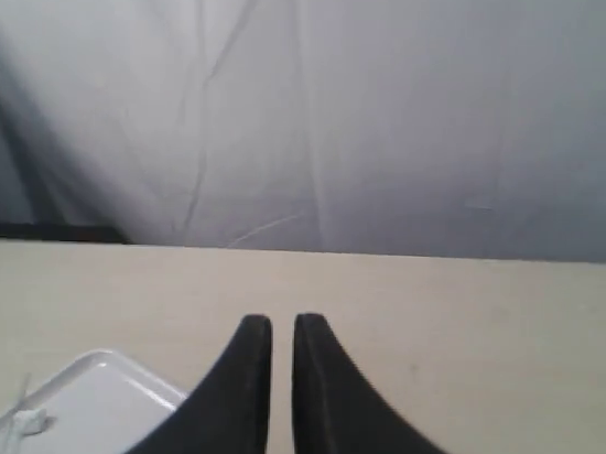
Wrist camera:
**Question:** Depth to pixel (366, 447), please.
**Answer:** Depth: 7.1 cm.

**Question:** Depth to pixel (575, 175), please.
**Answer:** Depth: 69.2 cm.

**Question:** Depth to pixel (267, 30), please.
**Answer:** Depth: 69.6 cm.

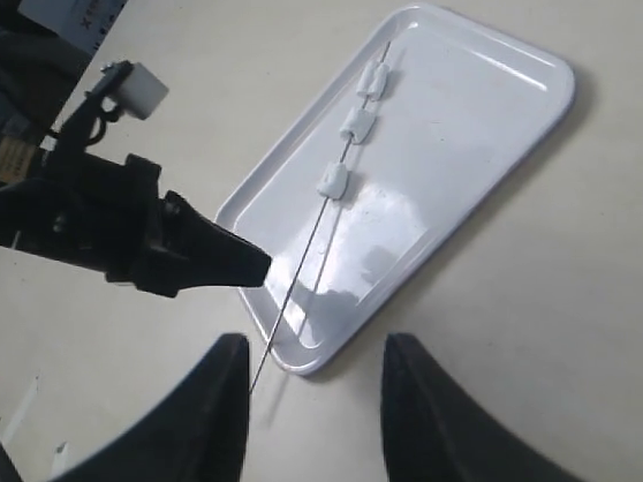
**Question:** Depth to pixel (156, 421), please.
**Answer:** Depth: 8.3 cm.

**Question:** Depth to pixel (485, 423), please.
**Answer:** Depth: 8.4 cm.

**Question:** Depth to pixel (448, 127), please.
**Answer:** Depth: 37.7 cm.

